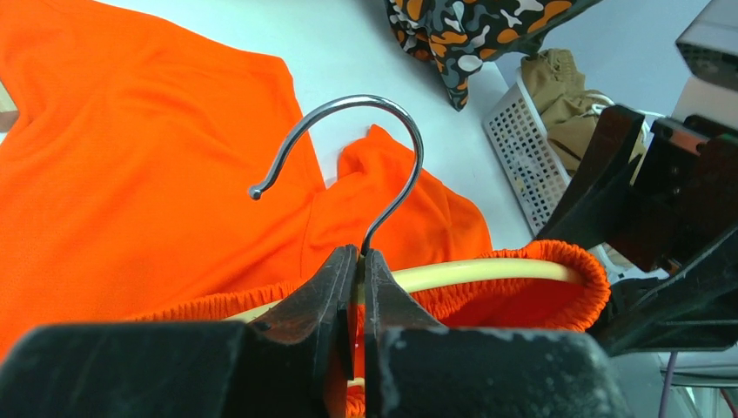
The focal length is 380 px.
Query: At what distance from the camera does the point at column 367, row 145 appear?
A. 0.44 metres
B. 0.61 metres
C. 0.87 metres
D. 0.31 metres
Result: A
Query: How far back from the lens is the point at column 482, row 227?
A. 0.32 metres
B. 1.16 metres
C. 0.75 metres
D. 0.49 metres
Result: D
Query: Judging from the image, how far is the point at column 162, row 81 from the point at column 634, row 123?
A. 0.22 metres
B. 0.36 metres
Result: B
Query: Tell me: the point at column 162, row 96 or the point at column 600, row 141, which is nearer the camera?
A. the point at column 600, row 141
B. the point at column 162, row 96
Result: A
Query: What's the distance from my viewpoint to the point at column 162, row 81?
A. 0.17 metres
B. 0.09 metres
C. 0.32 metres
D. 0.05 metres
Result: C
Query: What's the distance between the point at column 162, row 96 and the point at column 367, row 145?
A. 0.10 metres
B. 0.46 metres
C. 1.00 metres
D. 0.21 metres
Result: D
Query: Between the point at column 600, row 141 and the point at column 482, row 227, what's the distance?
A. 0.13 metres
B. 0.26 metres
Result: B
